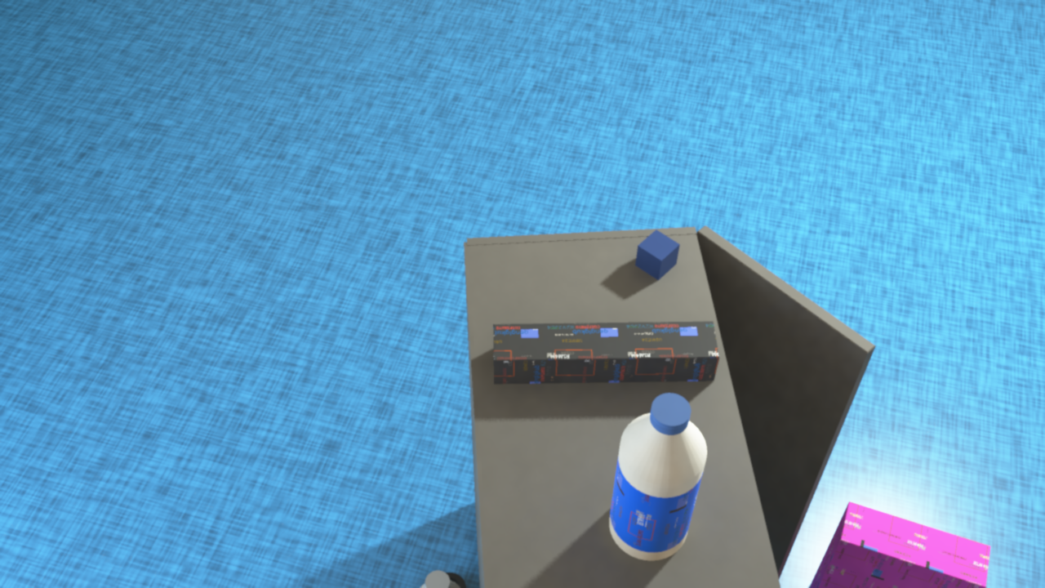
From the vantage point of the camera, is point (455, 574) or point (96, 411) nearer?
point (455, 574)

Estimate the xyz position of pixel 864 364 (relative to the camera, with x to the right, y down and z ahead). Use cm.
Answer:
(34.4, 7.1, 114.0)

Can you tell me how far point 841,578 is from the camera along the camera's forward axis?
1422mm

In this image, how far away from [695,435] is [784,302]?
337 mm

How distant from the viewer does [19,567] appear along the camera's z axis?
61.89 inches

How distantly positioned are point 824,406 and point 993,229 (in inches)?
37.93

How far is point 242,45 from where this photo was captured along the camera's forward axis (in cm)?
231.4

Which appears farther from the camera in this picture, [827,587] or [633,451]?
[827,587]

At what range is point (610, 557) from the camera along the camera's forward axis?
0.977 meters

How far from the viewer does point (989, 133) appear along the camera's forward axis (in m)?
2.167

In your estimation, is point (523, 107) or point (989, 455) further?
point (523, 107)

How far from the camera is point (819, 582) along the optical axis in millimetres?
1461

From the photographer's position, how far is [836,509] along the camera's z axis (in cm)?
164.5

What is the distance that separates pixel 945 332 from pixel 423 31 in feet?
3.916

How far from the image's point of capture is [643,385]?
109.4 cm

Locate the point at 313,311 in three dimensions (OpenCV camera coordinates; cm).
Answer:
(-34.6, 2.9, 187.0)

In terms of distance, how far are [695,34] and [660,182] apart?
44.9cm
